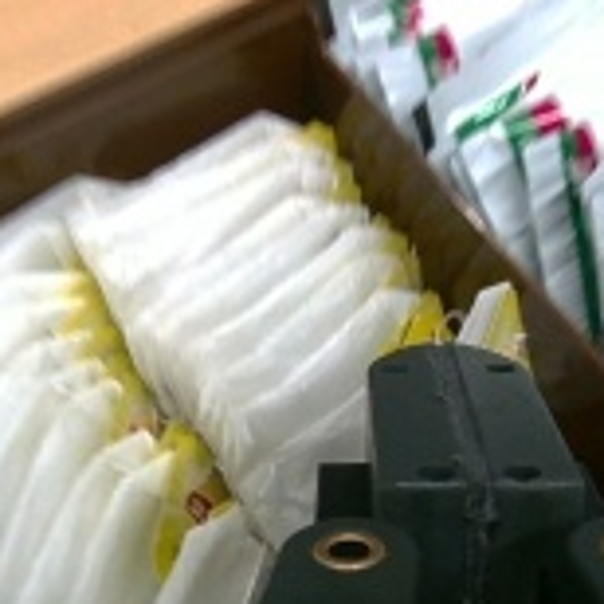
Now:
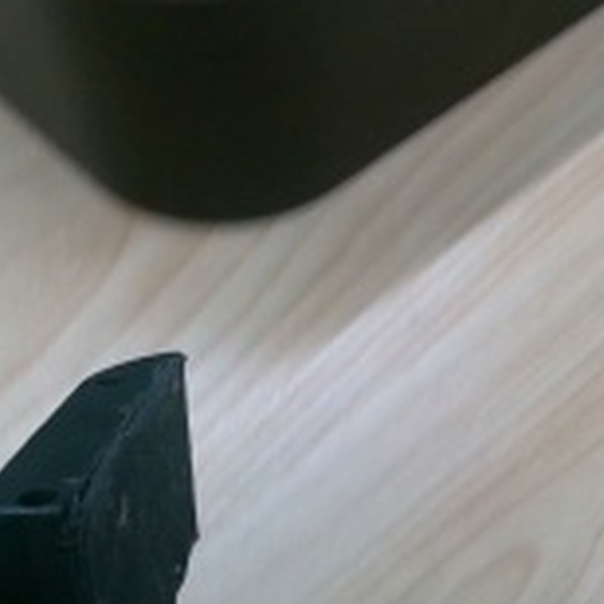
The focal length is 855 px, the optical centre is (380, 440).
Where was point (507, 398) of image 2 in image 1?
out of view
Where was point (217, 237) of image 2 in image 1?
out of view
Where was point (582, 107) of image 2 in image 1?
out of view
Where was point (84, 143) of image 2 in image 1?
out of view
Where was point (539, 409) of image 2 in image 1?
out of view
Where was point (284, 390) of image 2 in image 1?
out of view
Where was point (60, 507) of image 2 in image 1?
on the gripper
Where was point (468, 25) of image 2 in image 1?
out of view
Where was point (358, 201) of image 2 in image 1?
out of view
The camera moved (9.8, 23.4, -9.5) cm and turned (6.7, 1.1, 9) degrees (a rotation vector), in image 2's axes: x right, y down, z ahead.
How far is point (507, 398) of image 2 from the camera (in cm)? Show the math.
In image 1: out of view, so can't triangulate
Depth by eye ≈ 19.2 cm
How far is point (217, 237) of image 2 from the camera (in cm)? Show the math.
In image 1: out of view, so can't triangulate
Depth by eye ≈ 21.0 cm
